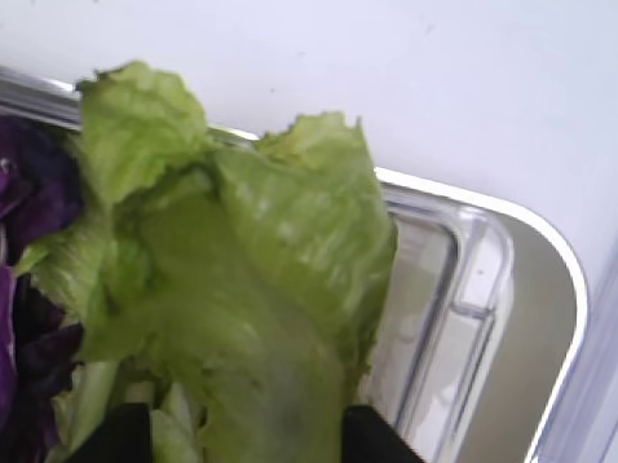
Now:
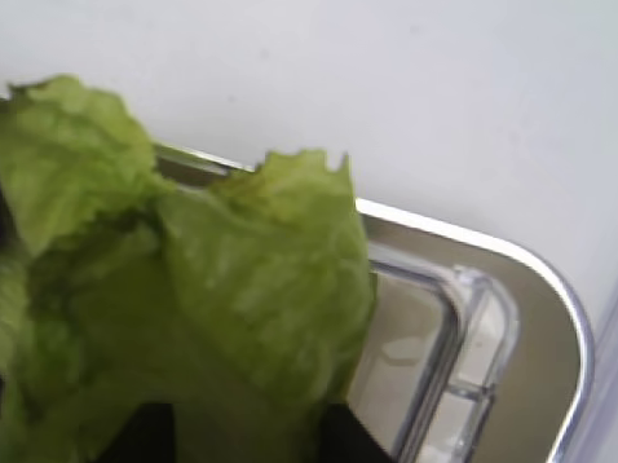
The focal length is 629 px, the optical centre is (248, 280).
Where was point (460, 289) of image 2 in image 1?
[463, 225]
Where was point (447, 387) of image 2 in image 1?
[453, 308]
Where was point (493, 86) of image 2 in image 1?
[492, 61]
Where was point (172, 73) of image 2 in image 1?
[214, 67]
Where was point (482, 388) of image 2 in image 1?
[485, 309]
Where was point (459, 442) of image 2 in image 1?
[469, 357]
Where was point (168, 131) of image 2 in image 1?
[213, 117]
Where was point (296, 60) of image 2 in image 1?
[320, 49]
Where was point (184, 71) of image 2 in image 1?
[224, 65]
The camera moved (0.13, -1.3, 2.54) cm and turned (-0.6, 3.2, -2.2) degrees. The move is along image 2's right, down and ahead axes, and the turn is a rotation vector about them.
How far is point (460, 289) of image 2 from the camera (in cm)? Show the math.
Match in image 1: (463, 225)
Lens distortion: small
With the camera's turn undone = (463, 225) rotated by (0.6, -3.2, 2.2) degrees = (427, 227)
Parallax in y = 227 − 289 = -62 px
Pixels from centre = 227 − 280 = -53 px
Depth = (focal length × move down − pixels from centre × move ahead) / parallax = (629 × (-1.3) − (-53) × 2.54) / (-62) = (-817.7 − (-134.62)) / (-62) = -683.08 / (-62) = 11.0 cm
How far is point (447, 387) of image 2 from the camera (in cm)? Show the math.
Match in image 1: (453, 308)
Lens distortion: small
With the camera's turn undone = (453, 308) rotated by (0.6, -3.2, 2.2) degrees = (414, 308)
Parallax in y = 308 − 387 = -79 px
Pixels from centre = 308 − 280 = 28 px
Depth = (focal length × move down − pixels from centre × move ahead) / parallax = (629 × (-1.3) − 28 × 2.54) / (-79) = (-817.7 − 71.12) / (-79) = -888.82 / (-79) = 11.3 cm
